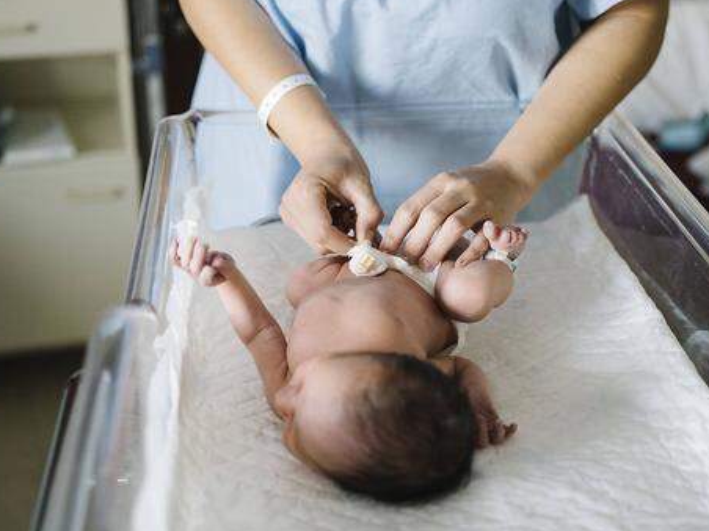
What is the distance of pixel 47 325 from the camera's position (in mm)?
2148

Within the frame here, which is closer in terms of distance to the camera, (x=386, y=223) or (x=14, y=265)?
(x=386, y=223)

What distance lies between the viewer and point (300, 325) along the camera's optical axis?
3.28 feet

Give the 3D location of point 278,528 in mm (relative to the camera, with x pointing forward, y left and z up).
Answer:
(801, 58, -202)

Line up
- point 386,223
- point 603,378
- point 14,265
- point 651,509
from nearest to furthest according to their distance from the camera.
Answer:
point 651,509
point 603,378
point 386,223
point 14,265

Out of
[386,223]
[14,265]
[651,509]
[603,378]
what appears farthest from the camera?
[14,265]

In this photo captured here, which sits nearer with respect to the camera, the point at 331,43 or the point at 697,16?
the point at 331,43

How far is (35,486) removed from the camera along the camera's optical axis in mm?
1924

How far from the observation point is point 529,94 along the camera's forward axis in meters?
1.17

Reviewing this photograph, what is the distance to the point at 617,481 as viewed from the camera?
33.9 inches

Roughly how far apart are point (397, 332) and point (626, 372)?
0.23 meters

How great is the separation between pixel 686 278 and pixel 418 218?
0.33m

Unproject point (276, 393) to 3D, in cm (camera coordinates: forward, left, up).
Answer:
(92, 7, -11)

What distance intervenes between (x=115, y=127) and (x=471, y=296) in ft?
4.49

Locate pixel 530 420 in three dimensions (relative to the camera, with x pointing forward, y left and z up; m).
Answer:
(0.95, -0.16, -0.14)

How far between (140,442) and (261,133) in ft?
1.52

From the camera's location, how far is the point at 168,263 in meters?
1.00

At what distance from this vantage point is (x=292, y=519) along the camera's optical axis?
2.67ft

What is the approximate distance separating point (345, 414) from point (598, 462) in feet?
0.74

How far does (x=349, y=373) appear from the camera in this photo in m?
0.86

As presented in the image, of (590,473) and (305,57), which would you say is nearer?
(590,473)

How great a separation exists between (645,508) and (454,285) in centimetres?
28

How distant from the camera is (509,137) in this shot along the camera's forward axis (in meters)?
1.07
